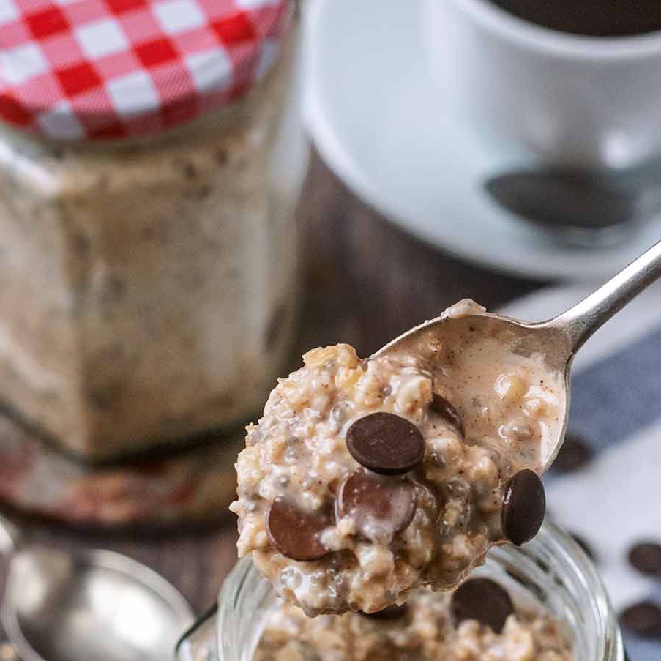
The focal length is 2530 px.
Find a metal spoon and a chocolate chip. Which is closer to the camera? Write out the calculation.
Metal spoon: at (606, 195), depth ~ 57.8 cm
Chocolate chip: at (377, 501), depth ~ 38.5 cm
Depths: 38.5 < 57.8
Answer: chocolate chip
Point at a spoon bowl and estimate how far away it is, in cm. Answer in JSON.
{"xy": [95, 621], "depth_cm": 54.3}
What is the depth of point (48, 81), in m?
0.488
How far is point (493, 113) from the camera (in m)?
0.562
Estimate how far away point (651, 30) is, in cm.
54.0
